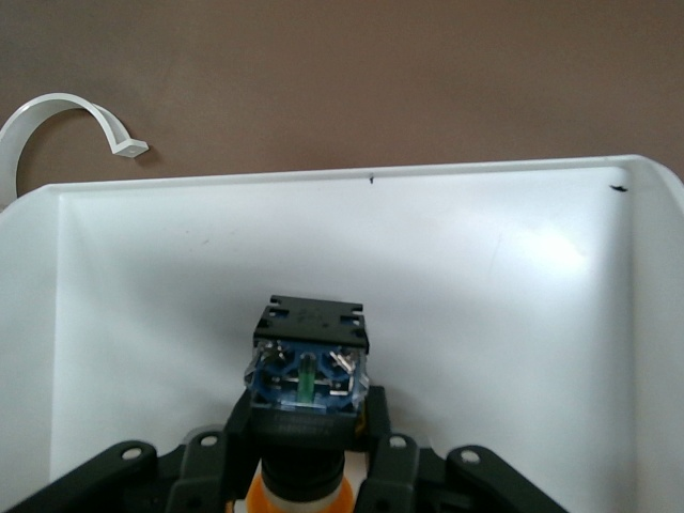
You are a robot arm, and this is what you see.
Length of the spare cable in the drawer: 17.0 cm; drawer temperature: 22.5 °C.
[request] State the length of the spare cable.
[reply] 17.0 cm
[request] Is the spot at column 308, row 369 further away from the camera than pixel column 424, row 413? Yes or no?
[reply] no
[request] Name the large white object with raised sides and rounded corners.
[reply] A plastic bin
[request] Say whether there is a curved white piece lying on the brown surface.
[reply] Yes, there is
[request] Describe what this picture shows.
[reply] A black gripper holds a small black and transparent blue component over an empty-looking white bin, with a curved white piece on the brown surface beyond it.
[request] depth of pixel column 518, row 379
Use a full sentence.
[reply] From the lens, pixel column 518, row 379 is about 17.1 cm away.
